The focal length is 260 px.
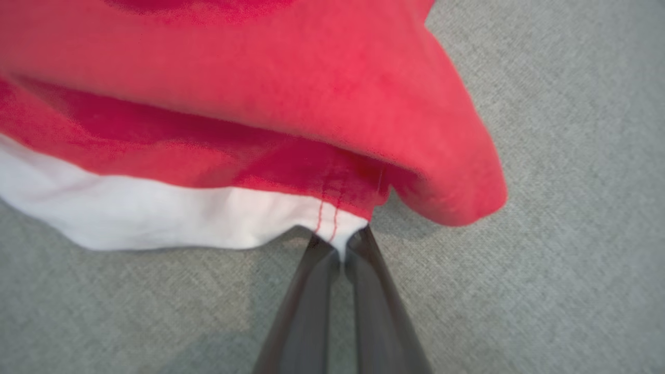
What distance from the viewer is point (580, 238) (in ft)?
0.339

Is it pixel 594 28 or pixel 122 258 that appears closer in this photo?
pixel 122 258

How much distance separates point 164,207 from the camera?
0.271 ft

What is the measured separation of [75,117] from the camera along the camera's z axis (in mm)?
90

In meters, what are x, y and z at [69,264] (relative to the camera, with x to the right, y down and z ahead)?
(-0.097, 0.029, 0.090)

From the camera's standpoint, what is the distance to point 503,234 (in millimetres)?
100

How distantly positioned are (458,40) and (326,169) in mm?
88

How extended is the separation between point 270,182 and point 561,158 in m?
0.124

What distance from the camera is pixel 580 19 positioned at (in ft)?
0.435

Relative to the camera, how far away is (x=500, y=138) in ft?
0.356

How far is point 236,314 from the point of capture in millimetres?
89

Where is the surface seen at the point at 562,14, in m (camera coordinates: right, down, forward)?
(0.124, -0.093, 0.131)

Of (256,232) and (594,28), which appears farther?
(594,28)

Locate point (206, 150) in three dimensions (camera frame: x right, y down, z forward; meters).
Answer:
(-0.045, -0.013, 0.092)

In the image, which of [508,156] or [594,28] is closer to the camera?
[508,156]

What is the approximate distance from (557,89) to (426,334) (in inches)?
4.94

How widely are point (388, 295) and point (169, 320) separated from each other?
0.078 meters

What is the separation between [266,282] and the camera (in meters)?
0.090

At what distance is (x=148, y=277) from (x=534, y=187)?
153 millimetres

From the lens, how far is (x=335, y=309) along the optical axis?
0.089m
